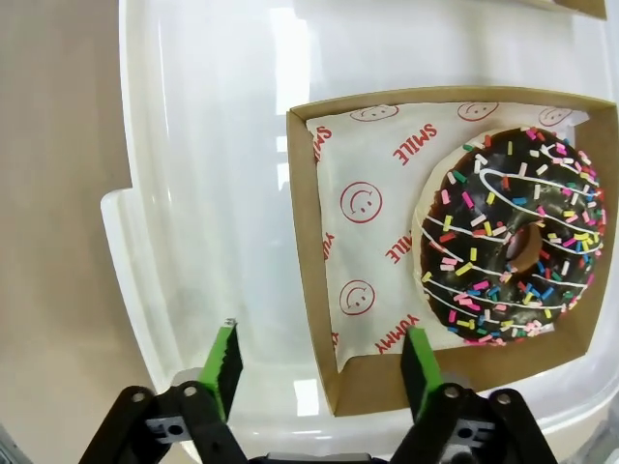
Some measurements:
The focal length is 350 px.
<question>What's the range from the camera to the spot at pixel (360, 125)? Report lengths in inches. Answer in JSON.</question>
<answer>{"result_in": 6}</answer>
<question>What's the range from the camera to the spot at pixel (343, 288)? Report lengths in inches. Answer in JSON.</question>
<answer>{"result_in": 6}</answer>
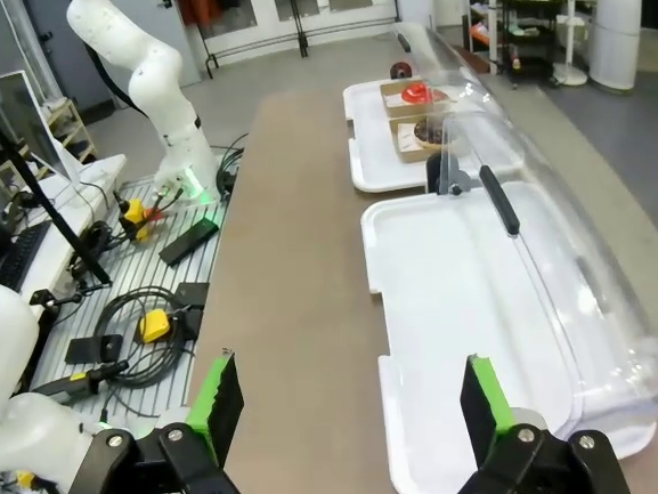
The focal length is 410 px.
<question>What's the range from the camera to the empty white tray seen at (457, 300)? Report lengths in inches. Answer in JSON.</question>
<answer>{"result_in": 21}</answer>
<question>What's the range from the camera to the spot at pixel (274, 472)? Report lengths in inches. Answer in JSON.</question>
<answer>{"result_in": 16}</answer>
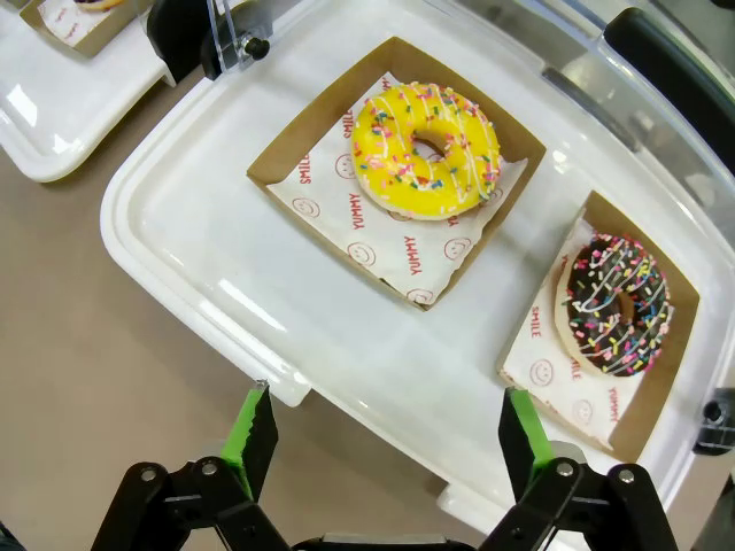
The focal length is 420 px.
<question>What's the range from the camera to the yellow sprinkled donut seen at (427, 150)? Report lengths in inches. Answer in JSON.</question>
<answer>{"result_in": 10}</answer>
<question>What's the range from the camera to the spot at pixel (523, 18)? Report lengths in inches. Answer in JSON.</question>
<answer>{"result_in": 10}</answer>
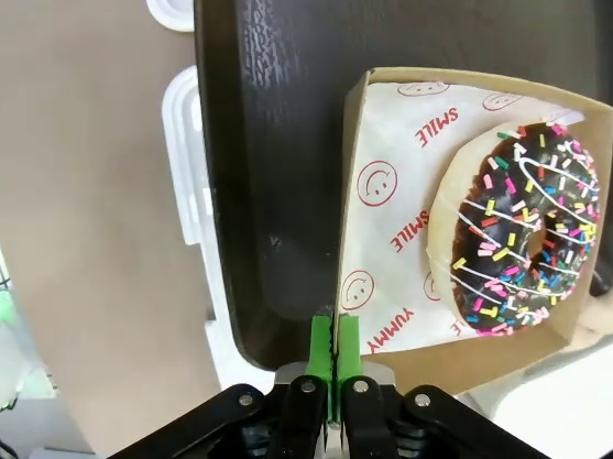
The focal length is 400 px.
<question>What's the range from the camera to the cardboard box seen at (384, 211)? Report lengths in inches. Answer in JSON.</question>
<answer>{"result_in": 6}</answer>
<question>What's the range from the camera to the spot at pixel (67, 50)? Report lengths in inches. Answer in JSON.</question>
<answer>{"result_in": 14}</answer>
